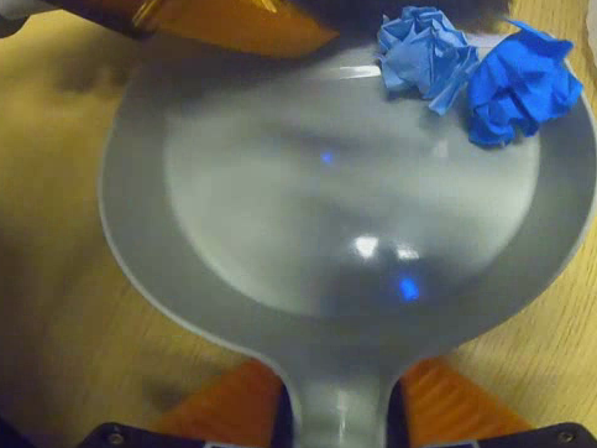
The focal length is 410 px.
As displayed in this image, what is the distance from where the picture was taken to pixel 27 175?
0.221 m

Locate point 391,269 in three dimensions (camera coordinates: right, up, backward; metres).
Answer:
(0.036, -0.021, -0.154)

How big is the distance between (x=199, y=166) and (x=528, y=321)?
16.5 centimetres

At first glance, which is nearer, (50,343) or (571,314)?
(571,314)

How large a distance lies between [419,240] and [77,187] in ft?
0.625

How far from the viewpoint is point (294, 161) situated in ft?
0.560

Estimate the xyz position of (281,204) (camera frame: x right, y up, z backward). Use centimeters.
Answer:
(-0.7, 0.9, -16.8)

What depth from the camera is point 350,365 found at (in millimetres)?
124

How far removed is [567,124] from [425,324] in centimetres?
10.6

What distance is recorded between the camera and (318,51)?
171 millimetres

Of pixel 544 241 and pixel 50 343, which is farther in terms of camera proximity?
pixel 50 343

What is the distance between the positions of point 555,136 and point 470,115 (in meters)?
0.039

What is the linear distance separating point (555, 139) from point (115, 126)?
7.32 inches

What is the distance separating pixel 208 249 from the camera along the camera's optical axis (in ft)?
0.553

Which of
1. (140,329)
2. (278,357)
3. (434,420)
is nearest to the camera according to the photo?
(434,420)

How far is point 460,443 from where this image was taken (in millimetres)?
73

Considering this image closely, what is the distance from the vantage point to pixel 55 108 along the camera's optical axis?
8.93 inches

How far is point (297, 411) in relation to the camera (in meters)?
0.104

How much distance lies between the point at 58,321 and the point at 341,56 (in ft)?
0.745

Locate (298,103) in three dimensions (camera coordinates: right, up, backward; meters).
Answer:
(-0.001, 0.062, -0.173)

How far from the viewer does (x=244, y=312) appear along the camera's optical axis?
150mm

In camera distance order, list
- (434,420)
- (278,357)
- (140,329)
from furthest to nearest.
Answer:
(140,329) → (278,357) → (434,420)

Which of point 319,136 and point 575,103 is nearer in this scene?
point 575,103
